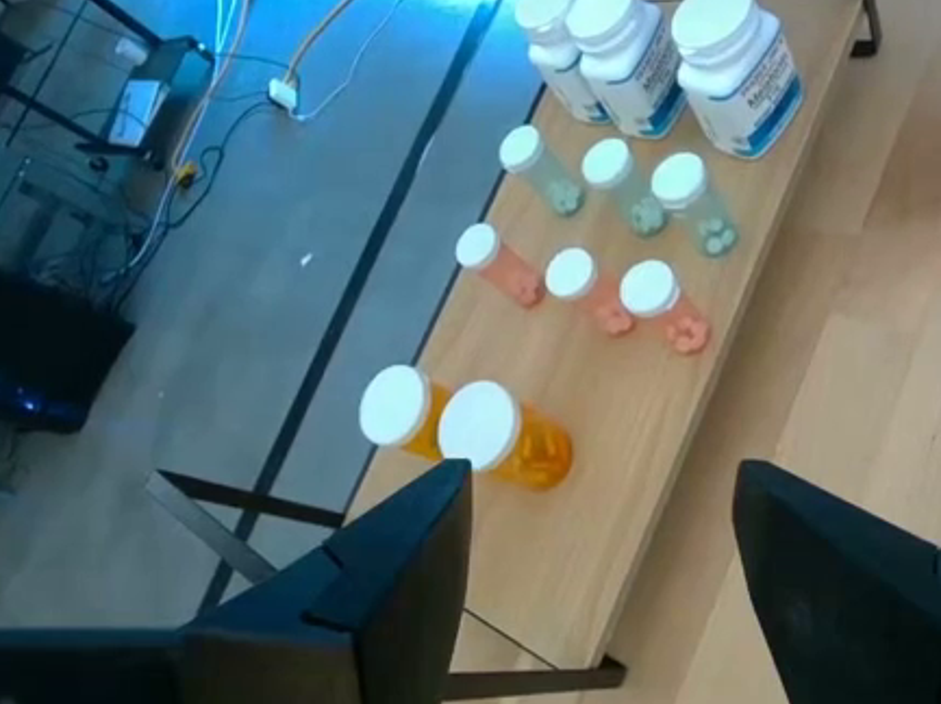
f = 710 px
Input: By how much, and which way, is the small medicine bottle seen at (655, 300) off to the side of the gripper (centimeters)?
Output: Right 4.2 cm.
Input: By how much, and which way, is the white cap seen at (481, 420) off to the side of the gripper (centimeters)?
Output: Left 3.9 cm.
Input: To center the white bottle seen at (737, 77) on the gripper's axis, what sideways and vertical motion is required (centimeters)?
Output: Right 8.6 cm, then up 7.8 cm.
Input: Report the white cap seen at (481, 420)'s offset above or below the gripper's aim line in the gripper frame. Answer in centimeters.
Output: Down 7.9 cm.
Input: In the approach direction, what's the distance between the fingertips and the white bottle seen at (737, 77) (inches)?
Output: 10.8 in.
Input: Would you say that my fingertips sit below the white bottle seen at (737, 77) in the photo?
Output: Yes.
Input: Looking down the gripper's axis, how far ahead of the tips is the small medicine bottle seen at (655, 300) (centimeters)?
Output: 21.7 cm.
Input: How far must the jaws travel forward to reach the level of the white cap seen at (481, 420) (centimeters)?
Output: 21.7 cm.
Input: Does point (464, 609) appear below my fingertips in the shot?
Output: Yes.
